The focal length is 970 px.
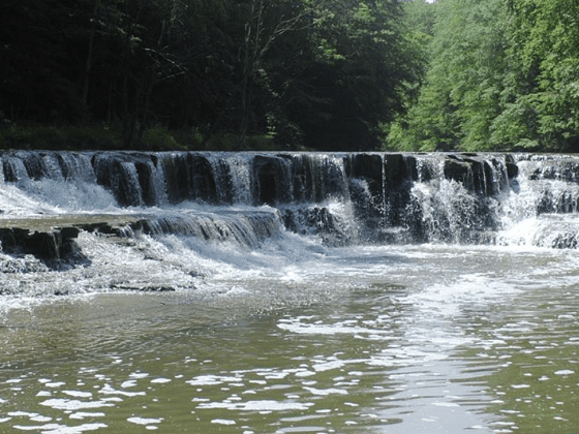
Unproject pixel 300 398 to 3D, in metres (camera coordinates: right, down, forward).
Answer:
(0.06, 1.07, 5.77)

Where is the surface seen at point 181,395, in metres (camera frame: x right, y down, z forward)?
(-0.66, 1.08, 5.87)

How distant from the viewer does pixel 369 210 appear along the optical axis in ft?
67.4

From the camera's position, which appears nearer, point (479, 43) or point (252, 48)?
point (252, 48)

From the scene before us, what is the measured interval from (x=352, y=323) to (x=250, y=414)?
3655mm

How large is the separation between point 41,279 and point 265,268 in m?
3.84

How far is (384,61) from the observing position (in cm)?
3684

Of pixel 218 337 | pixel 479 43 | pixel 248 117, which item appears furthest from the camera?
pixel 479 43

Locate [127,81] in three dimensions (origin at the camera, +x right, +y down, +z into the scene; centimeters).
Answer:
(-469, -394, 2803)

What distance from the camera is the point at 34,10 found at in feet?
80.6

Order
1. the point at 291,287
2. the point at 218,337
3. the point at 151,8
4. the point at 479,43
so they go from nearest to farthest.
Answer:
the point at 218,337
the point at 291,287
the point at 151,8
the point at 479,43

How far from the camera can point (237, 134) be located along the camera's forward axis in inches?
1251

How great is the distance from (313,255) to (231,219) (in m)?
1.66

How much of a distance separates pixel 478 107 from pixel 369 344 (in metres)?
36.2

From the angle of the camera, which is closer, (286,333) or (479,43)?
(286,333)

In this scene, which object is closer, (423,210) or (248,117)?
(423,210)

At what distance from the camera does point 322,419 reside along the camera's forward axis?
5247mm

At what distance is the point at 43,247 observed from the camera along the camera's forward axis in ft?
39.7

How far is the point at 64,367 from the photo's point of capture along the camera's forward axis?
267 inches

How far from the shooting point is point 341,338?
8.07m

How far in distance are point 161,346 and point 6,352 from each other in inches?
47.1

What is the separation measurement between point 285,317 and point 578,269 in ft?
21.5

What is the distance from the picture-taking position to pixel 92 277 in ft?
38.1
